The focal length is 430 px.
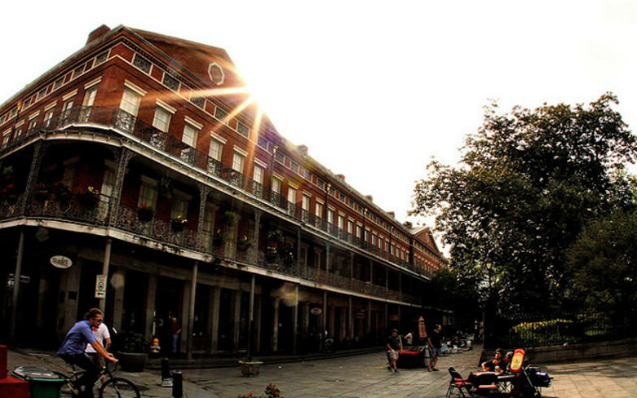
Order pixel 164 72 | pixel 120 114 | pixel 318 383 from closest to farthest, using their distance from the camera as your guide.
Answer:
pixel 318 383
pixel 120 114
pixel 164 72

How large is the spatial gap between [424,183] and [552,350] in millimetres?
12500

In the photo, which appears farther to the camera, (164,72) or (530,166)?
(530,166)

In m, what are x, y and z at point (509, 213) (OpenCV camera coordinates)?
(9.35, 0.70, 20.84)

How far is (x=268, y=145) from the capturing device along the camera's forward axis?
944 inches

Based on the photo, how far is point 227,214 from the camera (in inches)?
718

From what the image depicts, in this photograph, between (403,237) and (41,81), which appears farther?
(403,237)

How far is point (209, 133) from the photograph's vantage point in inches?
778

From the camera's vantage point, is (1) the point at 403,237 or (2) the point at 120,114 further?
(1) the point at 403,237

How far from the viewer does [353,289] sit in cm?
2880

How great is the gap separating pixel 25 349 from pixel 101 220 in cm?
413

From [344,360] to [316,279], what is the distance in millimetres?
4675

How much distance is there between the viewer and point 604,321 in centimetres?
1509

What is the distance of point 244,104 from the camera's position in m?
22.5

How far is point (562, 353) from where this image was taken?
14367 millimetres

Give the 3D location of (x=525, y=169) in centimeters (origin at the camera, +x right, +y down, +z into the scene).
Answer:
(1140, -163, 2350)

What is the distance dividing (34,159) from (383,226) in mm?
32065

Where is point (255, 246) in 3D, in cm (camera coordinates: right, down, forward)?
(-282, 213, 1906)

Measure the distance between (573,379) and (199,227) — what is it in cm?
1246

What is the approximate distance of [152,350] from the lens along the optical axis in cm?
1411

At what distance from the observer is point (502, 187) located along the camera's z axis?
21422 mm

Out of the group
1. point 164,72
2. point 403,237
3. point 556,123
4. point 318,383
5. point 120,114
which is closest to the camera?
point 318,383

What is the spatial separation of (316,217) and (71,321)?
16069 mm
